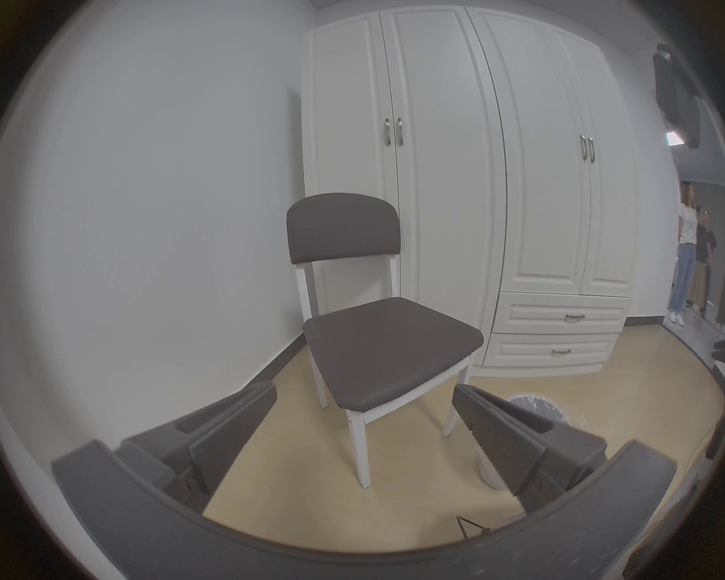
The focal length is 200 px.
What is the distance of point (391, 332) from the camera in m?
0.472

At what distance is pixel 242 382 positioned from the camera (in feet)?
2.366

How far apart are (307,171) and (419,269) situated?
0.627m

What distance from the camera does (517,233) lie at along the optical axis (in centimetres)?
58.4

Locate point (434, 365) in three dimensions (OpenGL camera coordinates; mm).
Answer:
(139, -144, -348)

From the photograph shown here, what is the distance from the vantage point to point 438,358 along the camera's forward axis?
1.192ft

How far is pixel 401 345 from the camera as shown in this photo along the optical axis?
41.8cm

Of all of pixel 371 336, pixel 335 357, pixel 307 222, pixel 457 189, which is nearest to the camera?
pixel 335 357

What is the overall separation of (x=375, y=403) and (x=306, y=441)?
52.7 cm

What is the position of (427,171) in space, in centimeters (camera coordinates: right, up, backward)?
(23.7, 42.9, -61.8)

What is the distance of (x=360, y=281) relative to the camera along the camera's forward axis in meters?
0.826

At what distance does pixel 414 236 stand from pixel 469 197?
250mm

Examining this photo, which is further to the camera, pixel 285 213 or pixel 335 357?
pixel 285 213

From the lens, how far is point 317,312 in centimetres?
101.6

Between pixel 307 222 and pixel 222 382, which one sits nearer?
pixel 307 222

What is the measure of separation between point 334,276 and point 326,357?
0.516 m

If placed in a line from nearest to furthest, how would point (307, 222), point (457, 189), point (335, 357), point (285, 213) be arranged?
1. point (335, 357)
2. point (307, 222)
3. point (457, 189)
4. point (285, 213)

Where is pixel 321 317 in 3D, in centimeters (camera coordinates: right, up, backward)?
(-12.2, -8.1, -58.2)

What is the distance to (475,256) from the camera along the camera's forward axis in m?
0.662

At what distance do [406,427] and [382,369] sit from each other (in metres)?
0.482

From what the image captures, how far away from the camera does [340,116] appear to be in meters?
0.624

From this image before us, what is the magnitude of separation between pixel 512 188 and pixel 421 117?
1.370 feet

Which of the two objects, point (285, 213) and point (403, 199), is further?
point (285, 213)
